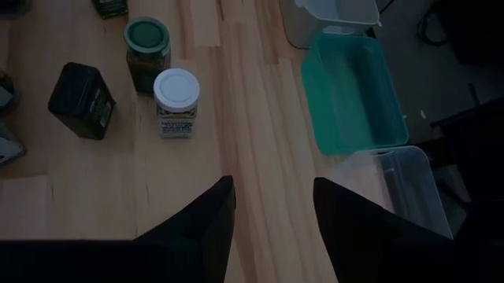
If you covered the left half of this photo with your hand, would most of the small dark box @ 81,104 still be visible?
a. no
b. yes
a.
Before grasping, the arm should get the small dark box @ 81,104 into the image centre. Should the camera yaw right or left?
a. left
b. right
a.
